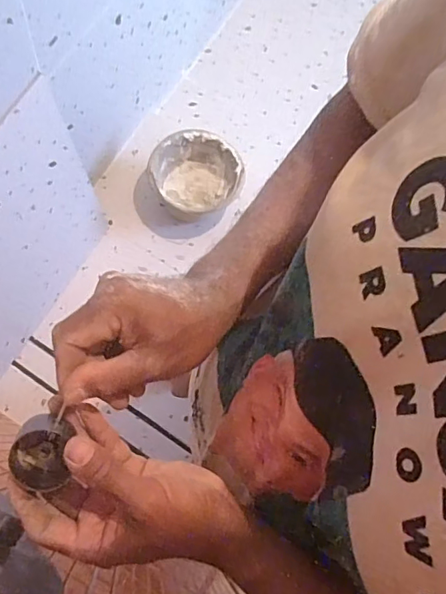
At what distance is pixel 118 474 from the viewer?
0.302 meters

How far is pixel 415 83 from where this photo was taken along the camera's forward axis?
34.1 centimetres

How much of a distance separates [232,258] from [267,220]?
40 mm

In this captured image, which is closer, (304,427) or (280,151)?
(304,427)

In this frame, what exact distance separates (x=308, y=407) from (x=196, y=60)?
163.9 cm

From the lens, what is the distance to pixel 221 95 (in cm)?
169.1

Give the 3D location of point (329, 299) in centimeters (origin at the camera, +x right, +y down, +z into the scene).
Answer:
(5.2, 0.2, 27.1)

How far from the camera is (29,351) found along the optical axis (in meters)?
1.331

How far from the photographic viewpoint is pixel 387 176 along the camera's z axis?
26.0 cm

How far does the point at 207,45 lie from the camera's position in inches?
67.33

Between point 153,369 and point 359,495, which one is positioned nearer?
point 359,495

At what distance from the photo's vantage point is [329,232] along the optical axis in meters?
0.282

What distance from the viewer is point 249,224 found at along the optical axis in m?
0.378

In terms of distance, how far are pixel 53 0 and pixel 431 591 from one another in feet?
3.175

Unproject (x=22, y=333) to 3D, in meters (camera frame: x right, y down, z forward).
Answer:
(-0.539, 0.099, 1.312)

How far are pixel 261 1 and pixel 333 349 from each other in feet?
6.025

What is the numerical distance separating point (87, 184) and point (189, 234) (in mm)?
353

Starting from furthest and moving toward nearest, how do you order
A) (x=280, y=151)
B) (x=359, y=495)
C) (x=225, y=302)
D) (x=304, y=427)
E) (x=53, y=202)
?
(x=280, y=151) > (x=53, y=202) > (x=225, y=302) > (x=304, y=427) > (x=359, y=495)

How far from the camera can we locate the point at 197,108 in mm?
1663

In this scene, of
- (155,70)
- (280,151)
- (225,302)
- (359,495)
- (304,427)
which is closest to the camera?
(359,495)

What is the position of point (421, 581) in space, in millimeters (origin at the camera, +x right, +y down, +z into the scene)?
(83, 121, 227)

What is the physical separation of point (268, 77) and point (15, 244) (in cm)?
107.0

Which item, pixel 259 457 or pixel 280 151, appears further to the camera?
pixel 280 151
